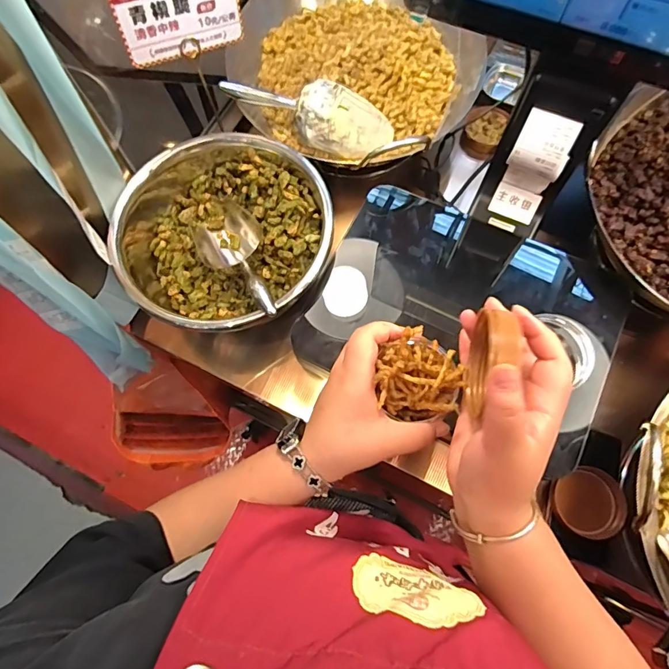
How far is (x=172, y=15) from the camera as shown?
0.49 m

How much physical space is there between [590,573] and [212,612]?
1.15 meters

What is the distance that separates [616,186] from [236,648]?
2.088ft

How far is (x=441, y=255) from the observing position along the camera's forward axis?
22.41 inches

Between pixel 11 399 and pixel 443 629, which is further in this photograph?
pixel 11 399

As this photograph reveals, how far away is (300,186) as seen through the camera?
601 millimetres

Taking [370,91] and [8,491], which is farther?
[8,491]

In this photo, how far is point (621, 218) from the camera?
1.789 feet

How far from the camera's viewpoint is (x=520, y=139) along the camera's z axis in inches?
18.73

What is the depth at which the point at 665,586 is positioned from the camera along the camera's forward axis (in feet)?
1.38

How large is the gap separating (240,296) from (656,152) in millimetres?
562

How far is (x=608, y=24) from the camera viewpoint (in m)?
0.34

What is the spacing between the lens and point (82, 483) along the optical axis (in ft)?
4.18

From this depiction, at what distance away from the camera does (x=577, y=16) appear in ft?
1.15

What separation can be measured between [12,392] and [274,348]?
4.110 feet

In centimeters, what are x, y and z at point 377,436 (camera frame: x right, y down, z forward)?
(3.4, 8.1, 34.2)

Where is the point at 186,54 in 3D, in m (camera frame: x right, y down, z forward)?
(-0.185, -0.350, 0.538)

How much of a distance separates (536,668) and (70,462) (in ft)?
4.65

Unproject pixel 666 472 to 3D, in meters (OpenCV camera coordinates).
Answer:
(0.362, 0.150, 0.470)

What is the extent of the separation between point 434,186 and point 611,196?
244 mm

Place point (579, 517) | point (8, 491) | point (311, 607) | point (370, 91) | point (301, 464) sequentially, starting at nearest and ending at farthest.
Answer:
point (311, 607), point (301, 464), point (579, 517), point (370, 91), point (8, 491)

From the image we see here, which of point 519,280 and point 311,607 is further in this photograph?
point 519,280

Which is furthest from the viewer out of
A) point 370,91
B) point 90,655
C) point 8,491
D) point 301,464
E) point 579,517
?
point 8,491
